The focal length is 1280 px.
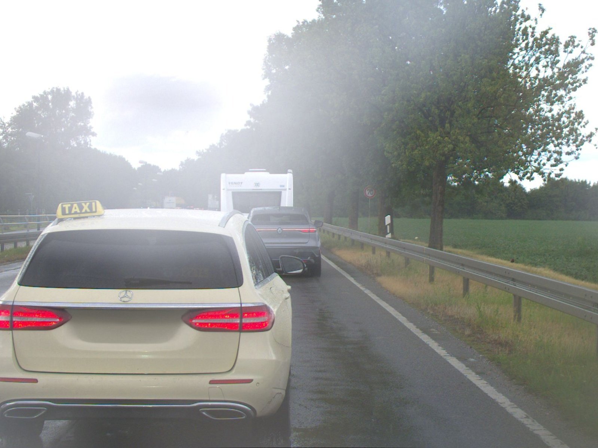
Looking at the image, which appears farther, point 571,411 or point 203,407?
point 571,411

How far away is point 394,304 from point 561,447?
11.4 m

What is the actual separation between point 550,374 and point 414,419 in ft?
7.54

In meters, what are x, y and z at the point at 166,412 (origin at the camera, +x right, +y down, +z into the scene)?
(-0.71, 1.01, 6.89)

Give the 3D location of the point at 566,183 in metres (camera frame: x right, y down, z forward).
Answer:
(8.96, -1.37, 42.87)

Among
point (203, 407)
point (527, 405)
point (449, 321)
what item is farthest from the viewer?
point (449, 321)

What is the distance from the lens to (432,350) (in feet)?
43.8

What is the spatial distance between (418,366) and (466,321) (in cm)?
439

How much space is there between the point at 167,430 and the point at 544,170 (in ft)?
116

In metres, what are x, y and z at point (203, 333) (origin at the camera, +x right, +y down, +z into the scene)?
(-0.52, 0.60, 7.02)

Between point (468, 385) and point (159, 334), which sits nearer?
point (159, 334)

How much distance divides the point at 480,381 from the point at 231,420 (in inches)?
184

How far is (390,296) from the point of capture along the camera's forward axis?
21.2 m

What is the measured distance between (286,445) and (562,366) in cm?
520

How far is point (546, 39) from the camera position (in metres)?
46.3

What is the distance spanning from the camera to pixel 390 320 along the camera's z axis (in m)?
16.8

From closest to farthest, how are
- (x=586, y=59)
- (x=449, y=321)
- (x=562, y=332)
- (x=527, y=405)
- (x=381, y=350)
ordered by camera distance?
(x=527, y=405), (x=381, y=350), (x=562, y=332), (x=449, y=321), (x=586, y=59)

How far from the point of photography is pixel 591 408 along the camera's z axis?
9.14 meters

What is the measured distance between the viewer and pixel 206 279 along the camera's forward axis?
7.05 meters

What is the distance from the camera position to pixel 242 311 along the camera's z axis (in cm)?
708

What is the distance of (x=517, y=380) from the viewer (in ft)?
36.5

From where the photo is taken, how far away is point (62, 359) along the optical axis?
22.9 ft

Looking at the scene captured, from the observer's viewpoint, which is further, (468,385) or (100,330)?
(468,385)
